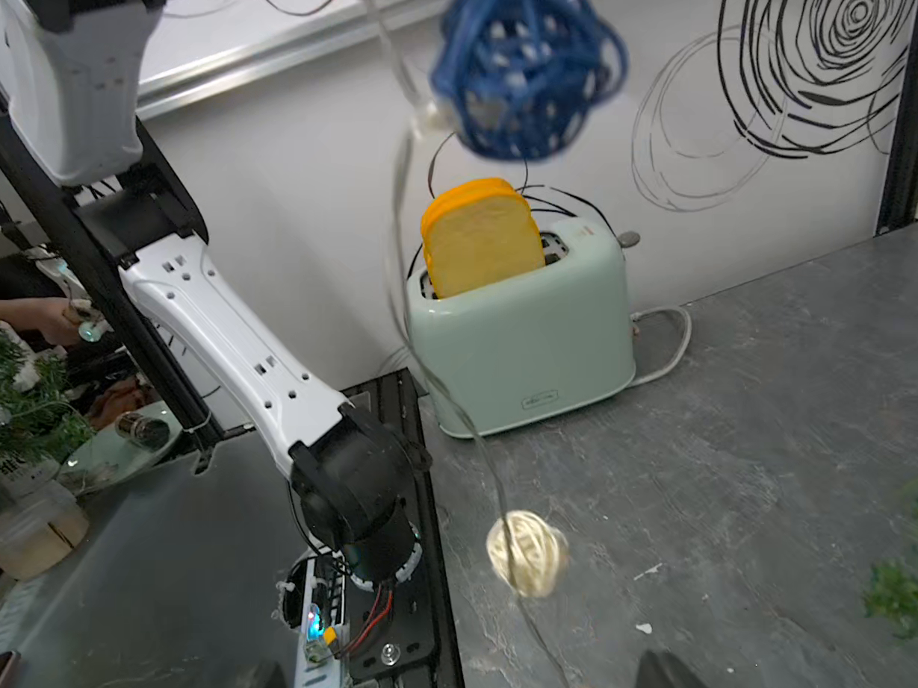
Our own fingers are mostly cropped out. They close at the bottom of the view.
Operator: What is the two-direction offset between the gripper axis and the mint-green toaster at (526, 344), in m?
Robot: Move the gripper 0.062 m to the right and 0.092 m down.
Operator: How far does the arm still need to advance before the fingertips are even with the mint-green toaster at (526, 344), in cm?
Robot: About 40.1 cm, forward only.
